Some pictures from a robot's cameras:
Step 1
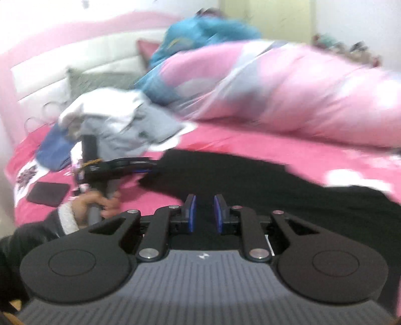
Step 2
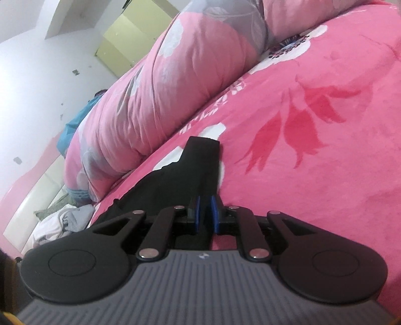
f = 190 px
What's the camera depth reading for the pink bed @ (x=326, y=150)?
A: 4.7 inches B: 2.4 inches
A
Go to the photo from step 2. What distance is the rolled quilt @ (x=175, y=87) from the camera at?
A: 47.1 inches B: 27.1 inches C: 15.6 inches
C
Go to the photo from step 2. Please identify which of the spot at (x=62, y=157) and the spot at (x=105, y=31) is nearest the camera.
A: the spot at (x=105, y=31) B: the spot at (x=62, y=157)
B
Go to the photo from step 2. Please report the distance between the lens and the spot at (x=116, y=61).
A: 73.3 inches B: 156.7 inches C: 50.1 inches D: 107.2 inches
A
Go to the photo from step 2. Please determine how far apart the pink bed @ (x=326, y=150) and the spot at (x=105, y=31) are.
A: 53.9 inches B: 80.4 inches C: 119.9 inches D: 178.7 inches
C
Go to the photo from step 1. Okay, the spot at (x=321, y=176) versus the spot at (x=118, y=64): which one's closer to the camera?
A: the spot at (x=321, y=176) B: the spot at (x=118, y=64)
A
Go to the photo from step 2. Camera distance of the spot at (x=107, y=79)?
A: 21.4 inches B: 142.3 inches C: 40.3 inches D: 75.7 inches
D
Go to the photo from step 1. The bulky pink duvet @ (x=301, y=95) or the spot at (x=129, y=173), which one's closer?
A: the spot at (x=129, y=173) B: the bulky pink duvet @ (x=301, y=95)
A
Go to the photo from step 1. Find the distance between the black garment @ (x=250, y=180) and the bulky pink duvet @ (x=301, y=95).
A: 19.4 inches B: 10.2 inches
B
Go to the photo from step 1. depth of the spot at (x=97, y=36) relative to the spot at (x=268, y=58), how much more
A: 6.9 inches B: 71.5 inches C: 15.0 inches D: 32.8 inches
C
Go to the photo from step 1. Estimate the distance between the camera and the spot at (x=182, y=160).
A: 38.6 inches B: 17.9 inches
B
